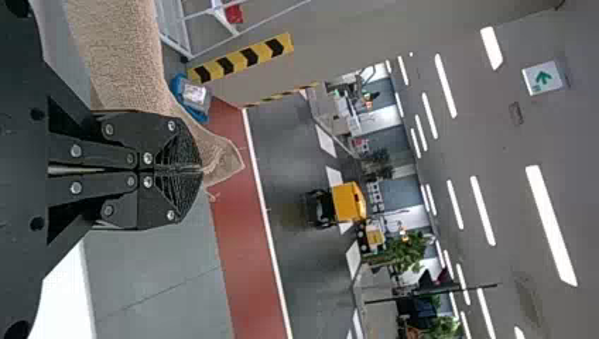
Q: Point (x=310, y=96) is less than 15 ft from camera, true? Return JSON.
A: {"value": false}
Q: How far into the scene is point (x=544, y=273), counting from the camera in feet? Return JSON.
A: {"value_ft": 11.9}
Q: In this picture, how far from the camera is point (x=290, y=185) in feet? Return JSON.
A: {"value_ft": 12.9}
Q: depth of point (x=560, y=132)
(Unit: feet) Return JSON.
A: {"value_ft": 8.6}
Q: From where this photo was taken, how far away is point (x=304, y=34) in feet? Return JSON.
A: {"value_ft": 6.5}
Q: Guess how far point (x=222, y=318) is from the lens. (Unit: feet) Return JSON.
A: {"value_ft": 6.2}
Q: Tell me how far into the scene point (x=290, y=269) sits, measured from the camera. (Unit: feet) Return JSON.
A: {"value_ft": 10.6}
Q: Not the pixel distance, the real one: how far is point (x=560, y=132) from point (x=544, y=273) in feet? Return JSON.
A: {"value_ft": 6.5}
